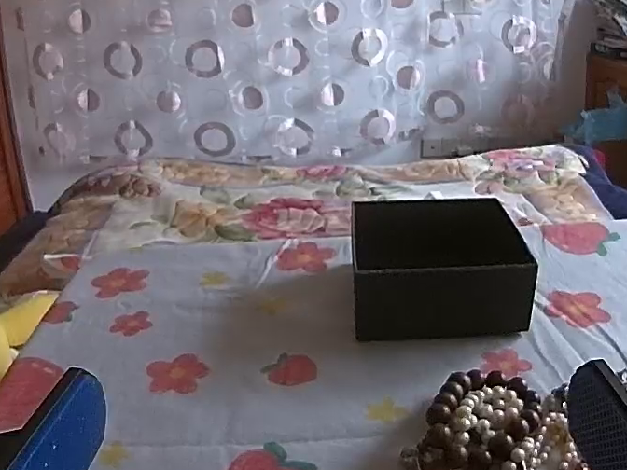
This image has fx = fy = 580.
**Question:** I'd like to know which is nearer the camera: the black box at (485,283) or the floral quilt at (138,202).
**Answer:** The black box

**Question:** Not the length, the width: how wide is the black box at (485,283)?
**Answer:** About 12.4 cm

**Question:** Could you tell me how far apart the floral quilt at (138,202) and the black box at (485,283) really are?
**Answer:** About 107.6 cm

